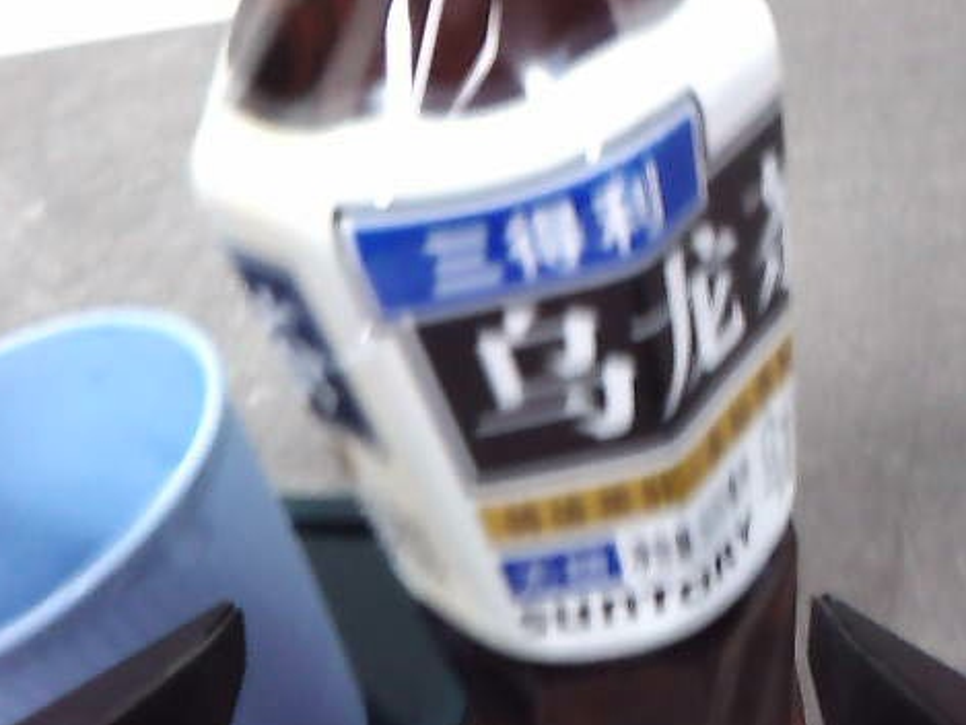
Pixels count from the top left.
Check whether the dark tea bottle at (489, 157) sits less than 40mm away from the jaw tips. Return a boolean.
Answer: false
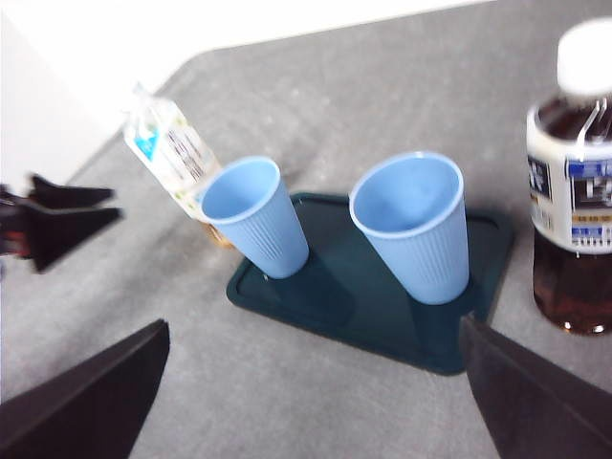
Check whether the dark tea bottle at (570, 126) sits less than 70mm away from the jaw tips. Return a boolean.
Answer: false
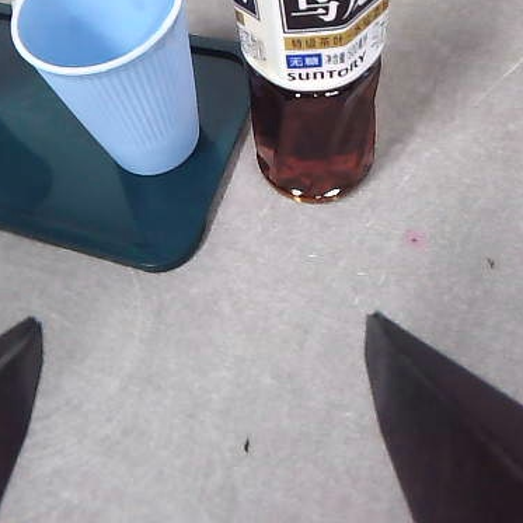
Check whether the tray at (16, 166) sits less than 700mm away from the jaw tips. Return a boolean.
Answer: true
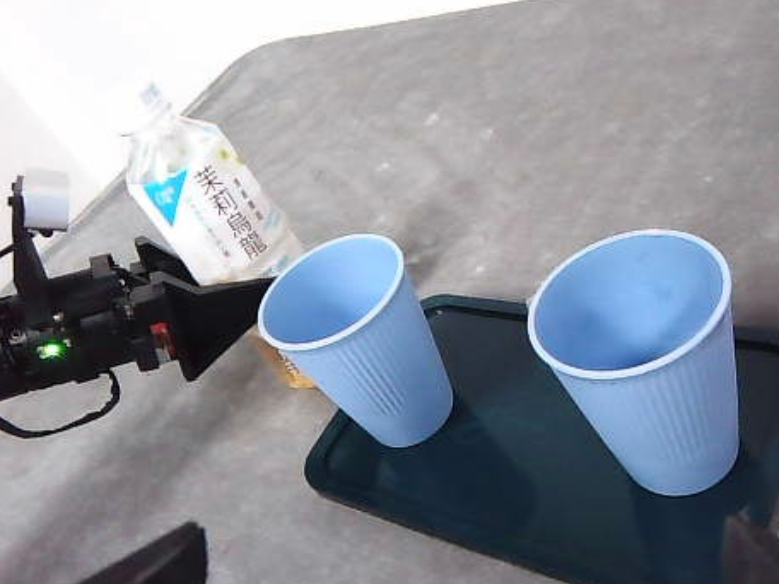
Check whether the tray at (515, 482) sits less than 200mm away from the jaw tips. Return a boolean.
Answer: false
